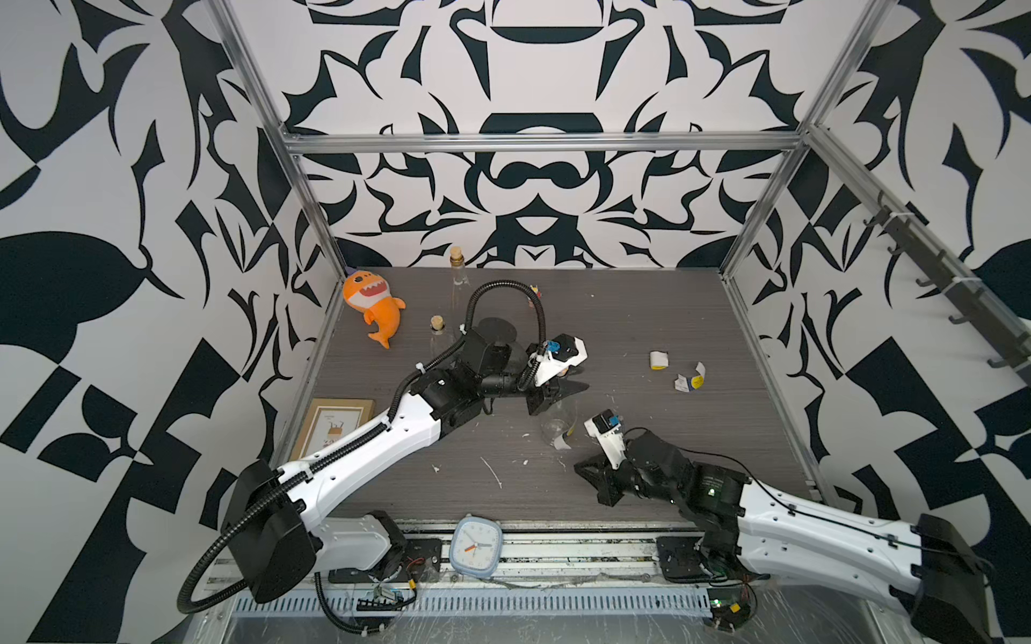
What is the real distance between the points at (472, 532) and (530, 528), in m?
0.121
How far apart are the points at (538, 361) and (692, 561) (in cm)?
52.0
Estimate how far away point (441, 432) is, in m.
0.532
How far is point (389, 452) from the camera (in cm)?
47.3
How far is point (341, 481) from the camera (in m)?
0.434
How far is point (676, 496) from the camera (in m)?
0.601
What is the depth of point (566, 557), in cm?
77.1
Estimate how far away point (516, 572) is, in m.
0.747
